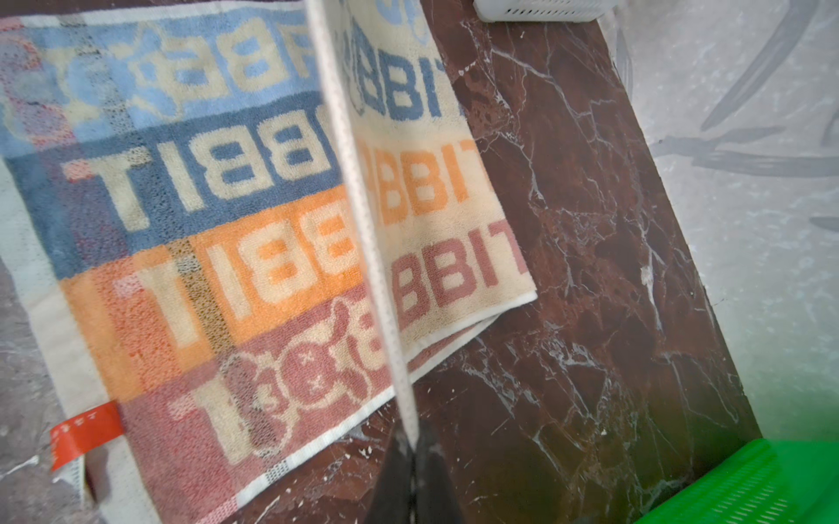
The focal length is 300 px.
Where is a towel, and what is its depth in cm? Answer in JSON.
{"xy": [179, 252], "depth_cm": 15.9}
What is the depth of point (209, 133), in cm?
17.8
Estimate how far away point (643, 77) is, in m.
0.394
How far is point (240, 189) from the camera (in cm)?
17.8
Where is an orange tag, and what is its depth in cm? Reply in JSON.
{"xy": [91, 428], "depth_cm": 12.8}
